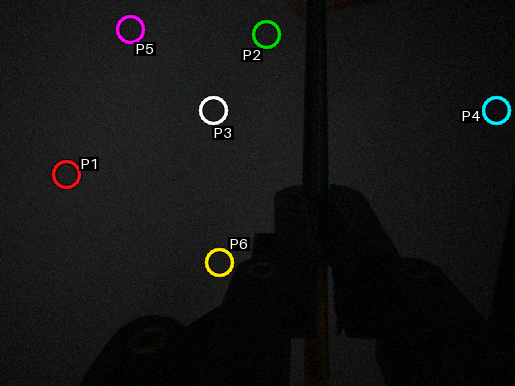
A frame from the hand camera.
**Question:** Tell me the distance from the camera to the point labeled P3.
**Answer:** about 250 mm

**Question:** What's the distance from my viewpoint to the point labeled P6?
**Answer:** about 217 mm

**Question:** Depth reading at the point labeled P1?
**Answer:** about 236 mm

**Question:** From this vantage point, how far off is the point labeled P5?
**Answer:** about 272 mm

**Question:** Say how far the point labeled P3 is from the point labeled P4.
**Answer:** about 213 mm

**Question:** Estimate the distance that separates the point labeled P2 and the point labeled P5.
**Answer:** about 102 mm

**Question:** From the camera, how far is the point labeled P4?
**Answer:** about 251 mm

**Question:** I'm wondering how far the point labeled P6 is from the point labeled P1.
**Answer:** about 115 mm

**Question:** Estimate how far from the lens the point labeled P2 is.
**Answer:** about 271 mm

